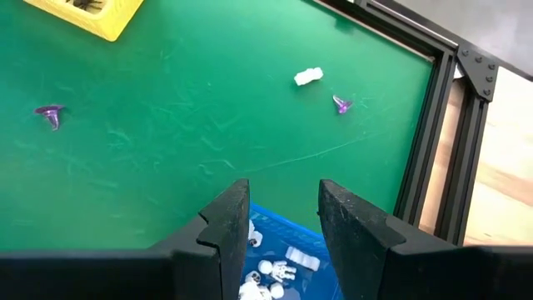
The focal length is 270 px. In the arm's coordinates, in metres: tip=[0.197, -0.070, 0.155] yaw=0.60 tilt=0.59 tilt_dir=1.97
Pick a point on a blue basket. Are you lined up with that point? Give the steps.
Blue basket: at (275, 242)
Spot straight below the gripper: (254, 203)
Offset right in the picture ≈ 0.019 m
Offset up in the picture ≈ -0.036 m
Picture right, in the arm's axes = (cos(yaw), sin(yaw)) = (cos(0.60), sin(0.60)) = (0.825, 0.565)
Picture up, in the arm's axes = (-sin(yaw), cos(yaw)) = (-0.565, 0.825)
Move = offset right × picture right + offset up × picture up = 0.019 × (0.825, 0.565) + (-0.036) × (-0.565, 0.825) = (0.036, -0.019) m
New position = tip + move = (0.197, -0.070) + (0.036, -0.019) = (0.233, -0.089) m
Length of the move = √(0.036² + (-0.019)²) = 0.041 m
Lined up (within 0.02 m)? 0.041 ≥ 0.02, so no
